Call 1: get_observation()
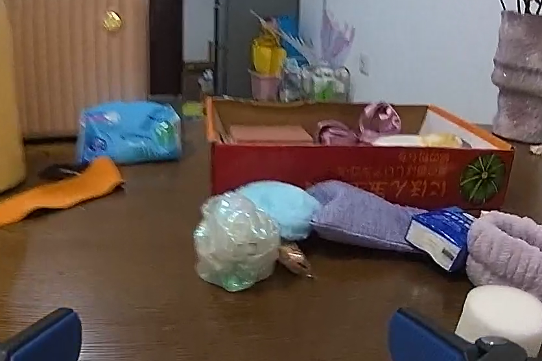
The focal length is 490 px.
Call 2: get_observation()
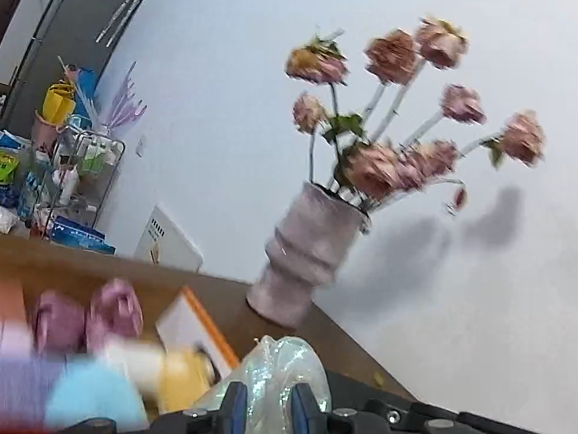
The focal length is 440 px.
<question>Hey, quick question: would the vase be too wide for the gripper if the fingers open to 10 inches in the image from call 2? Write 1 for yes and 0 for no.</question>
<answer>0</answer>
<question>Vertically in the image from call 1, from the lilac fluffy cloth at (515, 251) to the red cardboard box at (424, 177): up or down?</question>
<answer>up</answer>
